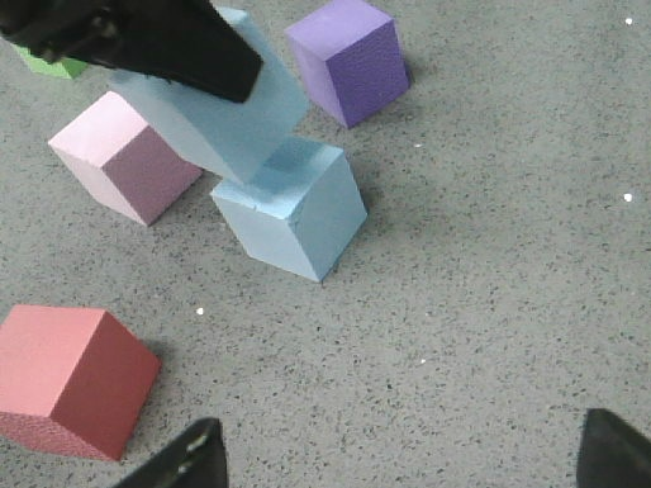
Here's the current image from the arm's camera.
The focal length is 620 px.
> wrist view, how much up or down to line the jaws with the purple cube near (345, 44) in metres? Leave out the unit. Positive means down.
-0.077
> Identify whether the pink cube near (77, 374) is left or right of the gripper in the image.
left
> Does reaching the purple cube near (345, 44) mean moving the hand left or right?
left
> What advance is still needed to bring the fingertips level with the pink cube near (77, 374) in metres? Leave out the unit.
0.180
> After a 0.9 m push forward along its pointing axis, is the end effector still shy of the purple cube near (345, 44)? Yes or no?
No.
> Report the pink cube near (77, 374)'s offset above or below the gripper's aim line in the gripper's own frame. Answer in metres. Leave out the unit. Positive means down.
0.079
